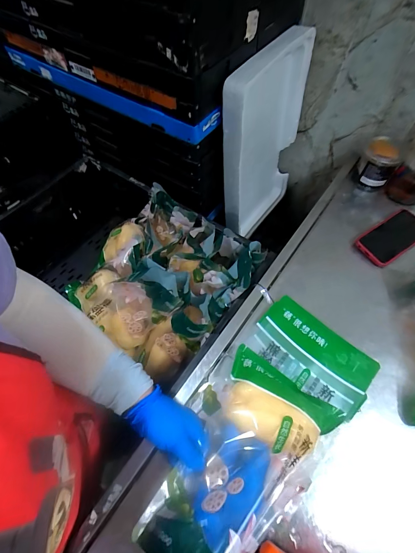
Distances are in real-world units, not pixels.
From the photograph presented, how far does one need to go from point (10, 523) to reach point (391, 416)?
51.0 centimetres

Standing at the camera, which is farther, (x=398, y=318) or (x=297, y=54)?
(x=297, y=54)

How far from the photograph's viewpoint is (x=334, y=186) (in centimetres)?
69.6

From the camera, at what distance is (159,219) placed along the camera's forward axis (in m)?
0.707

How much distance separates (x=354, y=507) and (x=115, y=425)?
0.453m

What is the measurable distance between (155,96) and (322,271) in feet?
1.552

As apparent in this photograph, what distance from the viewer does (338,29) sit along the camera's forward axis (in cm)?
63.8

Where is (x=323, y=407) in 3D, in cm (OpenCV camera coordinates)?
(18.0, 20.3, 43.7)

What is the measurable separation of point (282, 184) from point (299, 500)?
0.873 meters

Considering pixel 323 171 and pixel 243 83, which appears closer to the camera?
pixel 243 83

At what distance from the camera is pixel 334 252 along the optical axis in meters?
0.608

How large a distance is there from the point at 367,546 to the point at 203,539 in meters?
0.253

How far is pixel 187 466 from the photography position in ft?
1.205

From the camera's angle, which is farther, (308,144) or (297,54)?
(308,144)

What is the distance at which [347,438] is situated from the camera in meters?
0.440

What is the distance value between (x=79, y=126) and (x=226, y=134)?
43.7cm

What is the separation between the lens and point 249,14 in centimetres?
49.1

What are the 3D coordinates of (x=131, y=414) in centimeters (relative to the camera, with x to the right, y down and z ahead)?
(-9.6, 17.4, 35.4)

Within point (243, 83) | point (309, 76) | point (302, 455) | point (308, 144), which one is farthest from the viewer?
point (308, 144)

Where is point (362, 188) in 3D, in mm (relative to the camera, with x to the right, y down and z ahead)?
(394, -223, 718)

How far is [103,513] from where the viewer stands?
0.372 m

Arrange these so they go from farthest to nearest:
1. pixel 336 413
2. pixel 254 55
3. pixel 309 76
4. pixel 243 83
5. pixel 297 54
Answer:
pixel 309 76, pixel 297 54, pixel 254 55, pixel 243 83, pixel 336 413

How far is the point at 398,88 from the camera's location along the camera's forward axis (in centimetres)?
64.3
